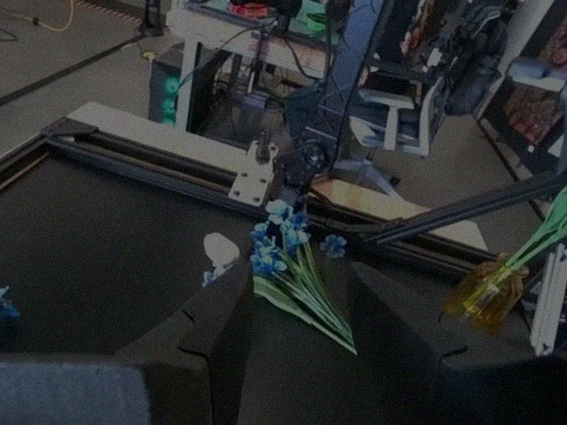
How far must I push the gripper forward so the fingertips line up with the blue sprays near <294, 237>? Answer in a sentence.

Along where the gripper points, the separation between its tips and the blue sprays near <294, 237> is 13.2 inches.

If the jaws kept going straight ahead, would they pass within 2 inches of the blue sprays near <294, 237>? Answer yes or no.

no

